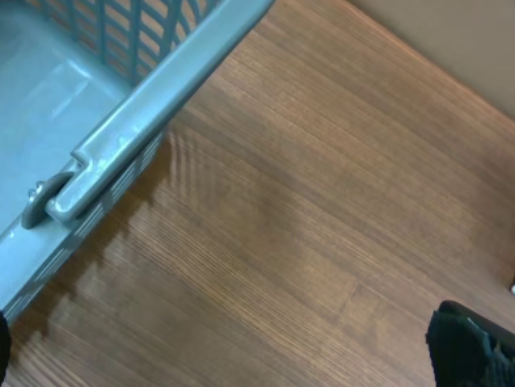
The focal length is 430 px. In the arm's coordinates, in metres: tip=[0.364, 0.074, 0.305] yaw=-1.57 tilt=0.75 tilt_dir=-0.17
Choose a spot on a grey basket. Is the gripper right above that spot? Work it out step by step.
Grey basket: at (8, 57)
Where the gripper would land: (166, 303)
Gap right in the picture ≈ -0.161 m
Gap up in the picture ≈ 0.224 m
Picture right, in the arm's axes = (cos(yaw), sin(yaw)) = (cos(-1.57), sin(-1.57)) = (0.001, -1.000)
Picture up, in the arm's axes = (-sin(yaw), cos(yaw)) = (1.000, 0.001)
Move = gap right · picture right + gap up · picture up = -0.161 · (0.001, -1.000) + 0.224 · (1.000, 0.001) = (0.224, 0.161) m
New position = tip + move = (0.364, 0.074) + (0.224, 0.161) = (0.588, 0.235) m
Distance to move = √(0.224² + 0.161²) = 0.276 m
Lined up (within 0.02 m)? 0.276 ≥ 0.02, so no
